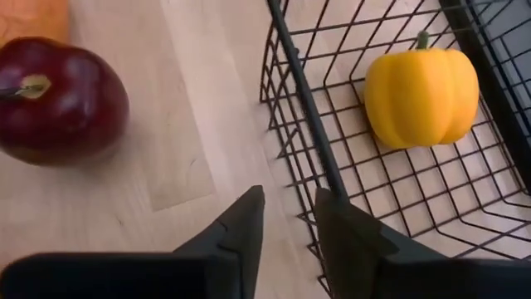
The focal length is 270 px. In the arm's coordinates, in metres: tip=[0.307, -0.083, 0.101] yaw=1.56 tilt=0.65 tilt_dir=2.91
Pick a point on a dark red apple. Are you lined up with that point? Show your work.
Dark red apple: at (65, 102)
Spot straight below the gripper: (258, 210)
Gap right in the image ≈ -0.107 m
Gap up in the image ≈ 0.046 m
Image right, in the arm's axes = (cos(yaw), sin(yaw)) = (cos(1.56), sin(1.56)) = (0.011, 1.000)
Image up, in the arm's axes = (-sin(yaw), cos(yaw)) = (-1.000, 0.011)
Move = gap right * image right + gap up * image up = -0.107 * (0.011, 1.000) + 0.046 * (-1.000, 0.011) = (-0.047, -0.106) m
New position = tip + move = (0.307, -0.083) + (-0.047, -0.106) = (0.260, -0.189) m
Length of the move = sqrt((-0.047)^2 + (-0.106)^2) = 0.116 m
Lined up (within 0.02 m)? 0.116 >= 0.02, so no
